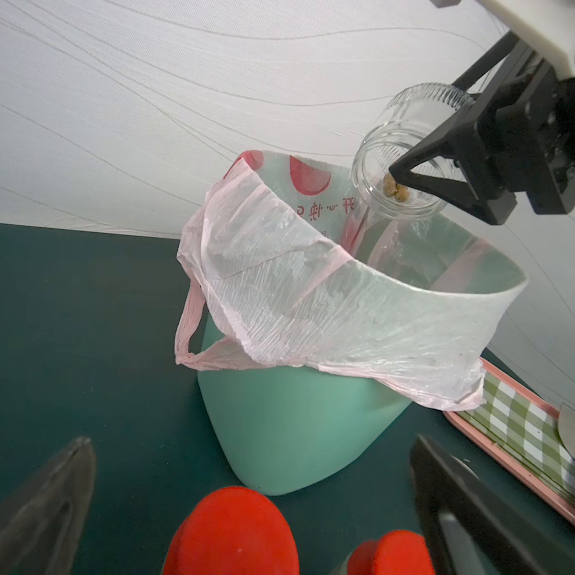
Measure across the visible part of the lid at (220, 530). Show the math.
True span ≈ 6.1 cm
Edges: (177, 530), (290, 530)
Apparent span = 290 - 177 = 113 px
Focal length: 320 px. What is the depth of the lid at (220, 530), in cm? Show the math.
Depth = focal length × true span / apparent span = 320 × 6.1 / 113 = 17.3 cm
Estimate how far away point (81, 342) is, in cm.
39.1
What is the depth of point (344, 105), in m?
0.635
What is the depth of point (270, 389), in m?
0.248
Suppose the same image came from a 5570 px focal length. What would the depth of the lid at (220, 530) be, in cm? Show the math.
Depth = focal length × true span / apparent span = 5570 × 6.1 / 113 = 300.7 cm
